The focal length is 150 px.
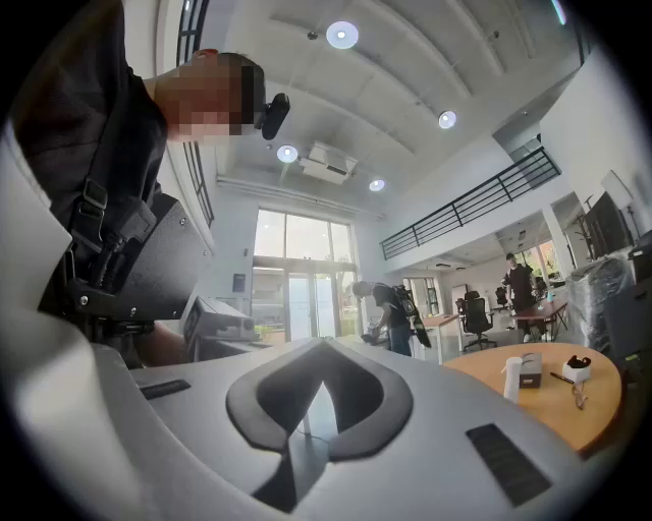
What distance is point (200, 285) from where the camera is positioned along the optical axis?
349.9 centimetres

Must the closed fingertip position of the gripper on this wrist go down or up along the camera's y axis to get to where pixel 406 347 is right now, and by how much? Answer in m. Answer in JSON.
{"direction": "down", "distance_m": 1.187}

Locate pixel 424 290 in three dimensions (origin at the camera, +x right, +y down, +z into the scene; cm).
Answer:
(587.7, 184.3, 809.7)

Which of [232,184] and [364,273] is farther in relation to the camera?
[364,273]

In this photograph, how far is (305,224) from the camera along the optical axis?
6.168 metres

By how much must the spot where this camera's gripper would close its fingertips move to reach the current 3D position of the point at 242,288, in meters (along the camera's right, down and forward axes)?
(-2.354, 0.786, 3.987)

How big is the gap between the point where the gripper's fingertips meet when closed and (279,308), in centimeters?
506.0

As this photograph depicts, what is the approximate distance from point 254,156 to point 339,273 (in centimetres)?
553.7

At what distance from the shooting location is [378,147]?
491.2cm

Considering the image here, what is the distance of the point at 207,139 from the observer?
2654 millimetres

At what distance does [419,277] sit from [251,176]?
31.484 feet

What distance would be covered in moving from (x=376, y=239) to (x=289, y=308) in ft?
16.800

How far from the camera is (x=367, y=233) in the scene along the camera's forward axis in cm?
713.8

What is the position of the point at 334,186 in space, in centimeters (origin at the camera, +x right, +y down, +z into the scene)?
(44.1, -330.7, 659.1)

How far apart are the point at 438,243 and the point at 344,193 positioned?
447.3 centimetres

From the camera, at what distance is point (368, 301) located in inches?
233.21

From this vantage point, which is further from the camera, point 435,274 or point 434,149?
point 435,274

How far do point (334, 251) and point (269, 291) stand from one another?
3.076m

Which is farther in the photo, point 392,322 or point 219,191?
point 219,191

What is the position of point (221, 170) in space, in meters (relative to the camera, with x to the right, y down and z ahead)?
(-3.403, -2.939, 4.093)

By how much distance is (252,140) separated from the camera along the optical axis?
13.310 feet

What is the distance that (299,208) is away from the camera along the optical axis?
5.939 metres

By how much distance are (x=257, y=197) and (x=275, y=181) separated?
3.020 ft

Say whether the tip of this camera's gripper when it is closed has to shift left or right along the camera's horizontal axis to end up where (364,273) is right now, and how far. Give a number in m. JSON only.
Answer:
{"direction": "right", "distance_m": 1.648}

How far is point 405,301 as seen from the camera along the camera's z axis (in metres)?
2.235

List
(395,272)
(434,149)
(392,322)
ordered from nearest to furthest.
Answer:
(392,322) → (434,149) → (395,272)

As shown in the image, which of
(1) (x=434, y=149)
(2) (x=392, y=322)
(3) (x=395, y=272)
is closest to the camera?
(2) (x=392, y=322)
